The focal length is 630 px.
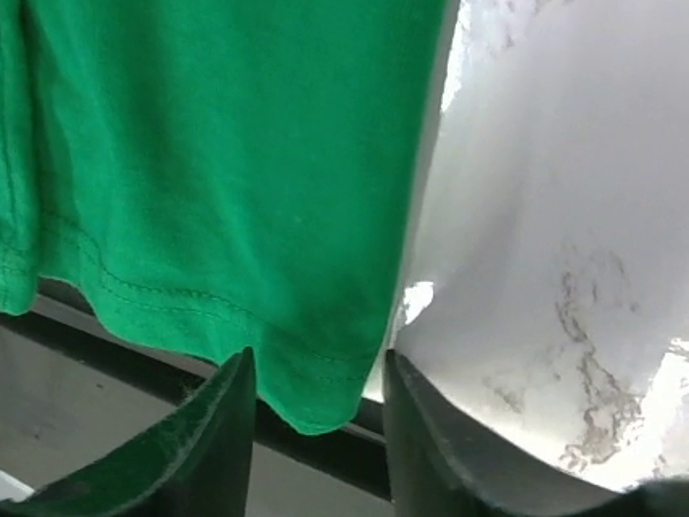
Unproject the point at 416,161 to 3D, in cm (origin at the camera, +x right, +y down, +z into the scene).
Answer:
(1.3, -1.8, 11.8)

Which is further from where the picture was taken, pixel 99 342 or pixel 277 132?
pixel 99 342

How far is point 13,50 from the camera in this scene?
0.139 meters

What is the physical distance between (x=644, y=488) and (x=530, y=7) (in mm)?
81

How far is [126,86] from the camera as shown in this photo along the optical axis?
12.8 cm

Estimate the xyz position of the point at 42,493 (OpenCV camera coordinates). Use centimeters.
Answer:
(-3.5, 2.7, 7.1)

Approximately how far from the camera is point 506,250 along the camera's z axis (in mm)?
121

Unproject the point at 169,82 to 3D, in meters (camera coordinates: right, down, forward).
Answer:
(-0.035, -0.035, 0.127)

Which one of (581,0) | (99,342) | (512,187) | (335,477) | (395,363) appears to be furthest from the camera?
(99,342)

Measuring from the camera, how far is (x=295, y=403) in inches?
5.91

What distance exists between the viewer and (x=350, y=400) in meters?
0.148

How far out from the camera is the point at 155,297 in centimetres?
15.4

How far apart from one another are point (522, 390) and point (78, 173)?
0.117 m

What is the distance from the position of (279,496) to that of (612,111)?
159mm

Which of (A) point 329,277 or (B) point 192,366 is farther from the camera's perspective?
(B) point 192,366

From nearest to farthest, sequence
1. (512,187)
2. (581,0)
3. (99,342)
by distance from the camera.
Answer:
1. (581,0)
2. (512,187)
3. (99,342)

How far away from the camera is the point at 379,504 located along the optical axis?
183 mm

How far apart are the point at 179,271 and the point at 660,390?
0.107 meters

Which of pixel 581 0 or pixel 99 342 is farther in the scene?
pixel 99 342

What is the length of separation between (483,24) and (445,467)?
0.223ft

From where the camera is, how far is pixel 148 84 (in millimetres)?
128

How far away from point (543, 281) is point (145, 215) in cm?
8.7

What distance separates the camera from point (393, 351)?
14.6cm
